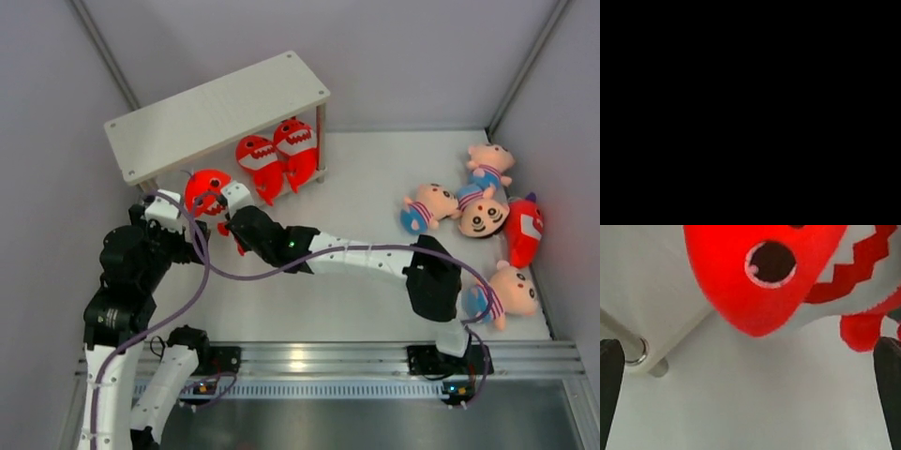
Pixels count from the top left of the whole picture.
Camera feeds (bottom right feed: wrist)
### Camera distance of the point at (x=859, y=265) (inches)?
It's about 8.5 inches away.

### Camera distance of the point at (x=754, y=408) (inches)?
It's about 17.8 inches away.

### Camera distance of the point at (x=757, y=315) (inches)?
It's about 8.4 inches away.

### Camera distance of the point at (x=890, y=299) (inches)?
It's about 9.6 inches away.

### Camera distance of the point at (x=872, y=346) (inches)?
It's about 10.9 inches away.

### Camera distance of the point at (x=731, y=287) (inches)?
It's about 8.3 inches away.

